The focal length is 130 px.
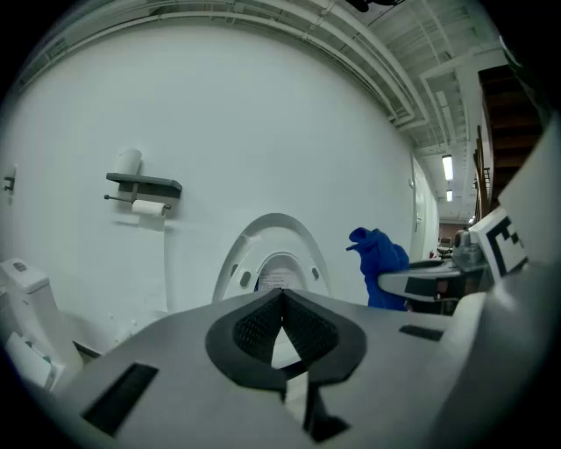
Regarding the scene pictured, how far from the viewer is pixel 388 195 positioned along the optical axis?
3.422 feet

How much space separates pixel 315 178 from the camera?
0.667 metres

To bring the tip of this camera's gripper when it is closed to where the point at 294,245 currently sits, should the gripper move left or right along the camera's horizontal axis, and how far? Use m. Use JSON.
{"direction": "right", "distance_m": 0.040}

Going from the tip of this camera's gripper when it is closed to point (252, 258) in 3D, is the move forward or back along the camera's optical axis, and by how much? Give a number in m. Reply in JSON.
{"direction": "forward", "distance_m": 0.236}

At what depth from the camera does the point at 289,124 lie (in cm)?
61.2

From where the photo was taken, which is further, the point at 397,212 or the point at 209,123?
the point at 397,212

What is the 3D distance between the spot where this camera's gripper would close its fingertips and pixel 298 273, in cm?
37.0

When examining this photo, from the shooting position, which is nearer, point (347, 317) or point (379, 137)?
point (347, 317)

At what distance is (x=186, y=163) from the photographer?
428 mm

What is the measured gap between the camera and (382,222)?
977 mm

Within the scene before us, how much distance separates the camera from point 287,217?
438 millimetres

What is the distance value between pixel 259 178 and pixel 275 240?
11.25 inches

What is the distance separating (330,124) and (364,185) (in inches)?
19.39

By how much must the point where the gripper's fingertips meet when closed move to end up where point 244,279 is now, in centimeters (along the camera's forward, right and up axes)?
(20.0, -9.6, -8.5)

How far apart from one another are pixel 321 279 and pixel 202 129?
77.8cm

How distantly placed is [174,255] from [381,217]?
1.389 meters

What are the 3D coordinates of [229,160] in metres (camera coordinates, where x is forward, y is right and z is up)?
(0.497, -0.212, 0.265)

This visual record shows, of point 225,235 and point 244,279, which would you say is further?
point 225,235

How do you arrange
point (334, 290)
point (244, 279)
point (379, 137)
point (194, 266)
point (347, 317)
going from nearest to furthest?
point (347, 317), point (244, 279), point (194, 266), point (334, 290), point (379, 137)

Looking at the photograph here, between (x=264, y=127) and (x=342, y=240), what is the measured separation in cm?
75.2

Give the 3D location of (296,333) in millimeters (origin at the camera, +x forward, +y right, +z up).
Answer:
(86, 13, -86)

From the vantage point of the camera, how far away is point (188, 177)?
435mm

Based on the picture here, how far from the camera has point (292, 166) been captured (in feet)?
2.011

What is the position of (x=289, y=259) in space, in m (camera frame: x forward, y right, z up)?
(0.450, 0.032, -0.122)

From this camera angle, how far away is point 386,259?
13.2cm

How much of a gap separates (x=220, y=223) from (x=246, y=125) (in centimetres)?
46.0

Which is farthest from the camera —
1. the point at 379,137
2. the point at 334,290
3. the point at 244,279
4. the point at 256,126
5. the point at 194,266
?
the point at 379,137
